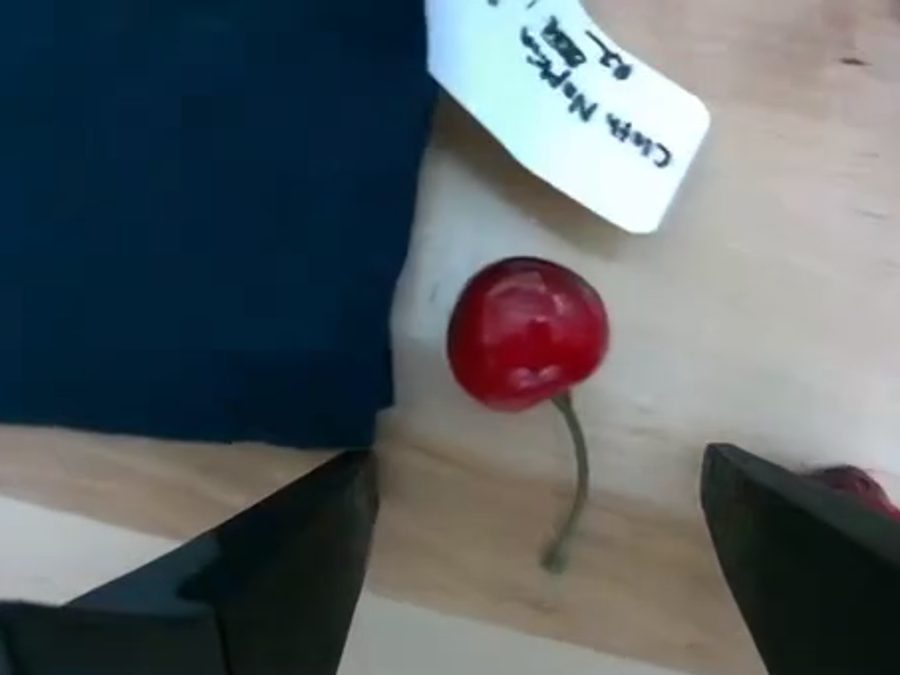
The gripper should point straight at the navy cloth near (x=110, y=199). How far must it move in each in-plane direction? Give it in cm. Round it. Tell me briefly.
Go 6 centimeters to the left and 5 centimeters up.
What two moves in the plane perpendicular to the gripper's axis would put the TCP in line with the white label near (x=571, y=104)? Give it in cm. Round it. Reply in plain English.
1 centimeter to the right and 6 centimeters up to line up with the white label near (x=571, y=104).
What vertical offset, in the gripper frame, lies between the red cherry near (x=525, y=332) and the gripper's approach axis? Give it in cm. Round it. Tell me briefly.
It's 3 centimeters up.
